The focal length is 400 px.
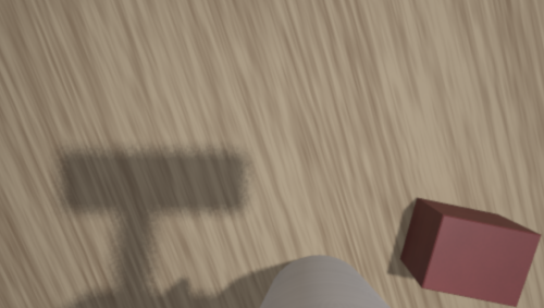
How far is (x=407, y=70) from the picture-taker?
20.8 cm

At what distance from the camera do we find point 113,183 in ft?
0.729

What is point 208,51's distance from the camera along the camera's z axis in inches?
8.39

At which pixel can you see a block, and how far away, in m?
(468, 251), 0.175 m

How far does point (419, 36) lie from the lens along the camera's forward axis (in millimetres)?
207

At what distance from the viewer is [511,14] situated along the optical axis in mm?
203

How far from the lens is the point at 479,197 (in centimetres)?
21.2
